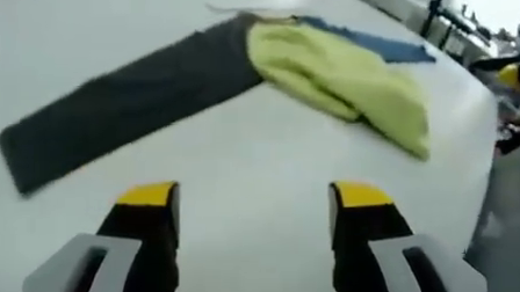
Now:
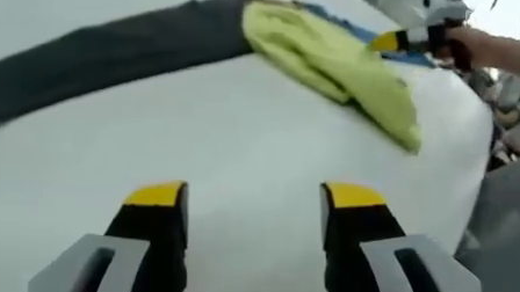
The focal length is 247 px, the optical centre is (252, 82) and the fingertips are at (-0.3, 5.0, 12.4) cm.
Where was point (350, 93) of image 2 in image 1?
[360, 109]
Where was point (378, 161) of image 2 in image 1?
[390, 173]
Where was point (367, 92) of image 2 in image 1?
[376, 105]
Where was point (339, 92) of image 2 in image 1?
[349, 110]
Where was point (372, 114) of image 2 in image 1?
[381, 128]
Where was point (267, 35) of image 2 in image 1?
[274, 61]
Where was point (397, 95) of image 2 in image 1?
[405, 103]
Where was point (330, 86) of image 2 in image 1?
[339, 105]
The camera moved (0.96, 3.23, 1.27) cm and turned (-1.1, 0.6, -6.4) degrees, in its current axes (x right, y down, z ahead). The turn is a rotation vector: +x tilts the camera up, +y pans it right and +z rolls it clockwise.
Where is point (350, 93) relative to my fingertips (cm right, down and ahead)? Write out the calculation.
Match in image 1: (360, 109)
Lens distortion: too large to triangulate
Depth ≈ 27.8 cm
Right of the camera ≈ 11.7 cm
Down from the camera ≈ 1.3 cm
Offset = (right, down, depth) - fingertips = (11.7, 1.3, 27.8) - (-0.3, 5.0, 12.4) = (12.0, -3.7, 15.4) cm
Between the fingers? no
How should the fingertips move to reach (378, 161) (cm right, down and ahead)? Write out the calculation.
Match in image 1: (390, 173)
Lens distortion: too large to triangulate
Depth ≈ 22.0 cm
Right of the camera ≈ 13.0 cm
Down from the camera ≈ 8.2 cm
Offset = (right, down, depth) - fingertips = (13.0, 8.2, 22.0) - (-0.3, 5.0, 12.4) = (13.3, 3.2, 9.6) cm
Between the fingers? no
